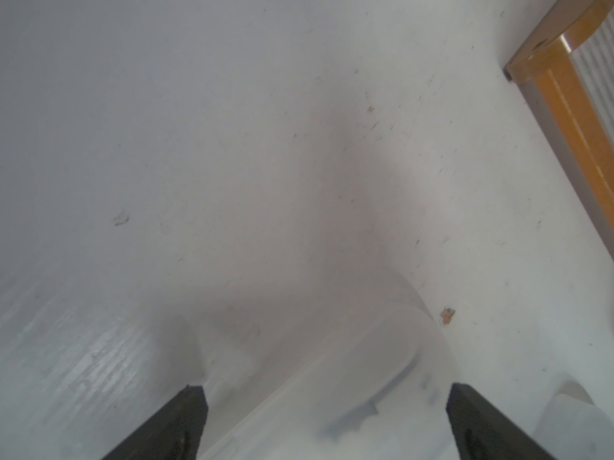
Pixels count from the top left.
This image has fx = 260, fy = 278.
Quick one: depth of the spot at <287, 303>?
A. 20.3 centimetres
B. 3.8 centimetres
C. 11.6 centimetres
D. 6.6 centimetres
C

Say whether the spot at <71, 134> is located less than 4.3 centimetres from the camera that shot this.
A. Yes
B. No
B

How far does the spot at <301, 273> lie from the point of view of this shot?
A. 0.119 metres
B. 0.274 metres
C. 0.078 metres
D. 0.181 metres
A

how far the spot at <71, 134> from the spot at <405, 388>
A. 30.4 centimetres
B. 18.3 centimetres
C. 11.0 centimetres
B

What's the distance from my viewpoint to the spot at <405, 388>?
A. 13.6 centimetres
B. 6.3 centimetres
A

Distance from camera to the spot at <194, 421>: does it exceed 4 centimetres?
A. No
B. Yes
B

